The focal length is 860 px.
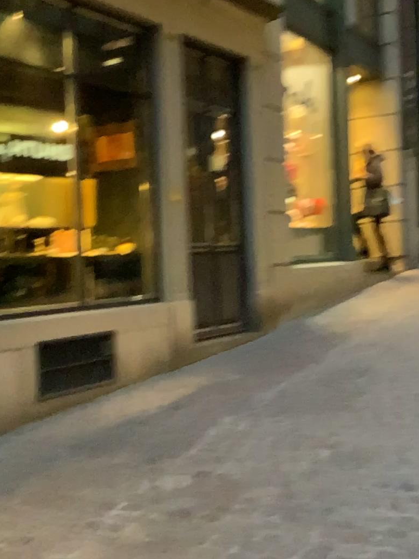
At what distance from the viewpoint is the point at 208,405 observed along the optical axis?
16.2 ft

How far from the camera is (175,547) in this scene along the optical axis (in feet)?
10.1

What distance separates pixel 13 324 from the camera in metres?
4.86

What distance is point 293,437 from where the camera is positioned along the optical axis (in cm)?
427

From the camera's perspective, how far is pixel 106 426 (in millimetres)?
4646

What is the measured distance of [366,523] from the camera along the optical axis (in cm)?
320
